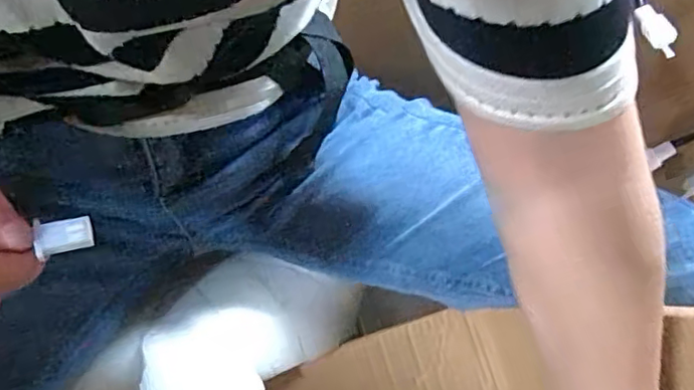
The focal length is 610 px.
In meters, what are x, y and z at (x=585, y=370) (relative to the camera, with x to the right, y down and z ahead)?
(0.109, 0.080, 0.279)

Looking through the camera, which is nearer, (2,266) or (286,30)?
(2,266)

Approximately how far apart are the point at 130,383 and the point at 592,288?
34.3 centimetres

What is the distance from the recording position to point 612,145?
242mm

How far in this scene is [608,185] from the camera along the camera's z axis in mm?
247

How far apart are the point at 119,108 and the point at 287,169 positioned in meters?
0.129

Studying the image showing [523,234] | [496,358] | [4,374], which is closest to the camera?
[523,234]

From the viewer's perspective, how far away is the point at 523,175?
0.858 feet

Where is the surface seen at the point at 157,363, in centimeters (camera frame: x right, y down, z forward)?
(-13.8, 12.2, 44.2)

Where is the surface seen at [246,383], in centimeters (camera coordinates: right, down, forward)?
(-7.3, 13.7, 44.4)

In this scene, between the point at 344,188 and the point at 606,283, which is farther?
the point at 344,188

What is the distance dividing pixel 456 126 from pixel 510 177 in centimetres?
18.2

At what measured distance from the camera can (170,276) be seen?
1.519 feet

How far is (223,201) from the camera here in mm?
438

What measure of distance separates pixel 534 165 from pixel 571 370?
4.00 inches

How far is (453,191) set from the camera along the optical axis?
426 millimetres

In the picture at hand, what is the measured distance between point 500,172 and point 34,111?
0.819 ft

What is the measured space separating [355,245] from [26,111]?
23.0cm

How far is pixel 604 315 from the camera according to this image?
263 millimetres

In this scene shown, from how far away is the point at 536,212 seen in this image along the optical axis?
0.264 m

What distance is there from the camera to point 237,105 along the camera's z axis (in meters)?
0.385

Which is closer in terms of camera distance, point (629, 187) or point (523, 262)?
point (629, 187)

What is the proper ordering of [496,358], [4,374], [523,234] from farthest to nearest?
[496,358] → [4,374] → [523,234]
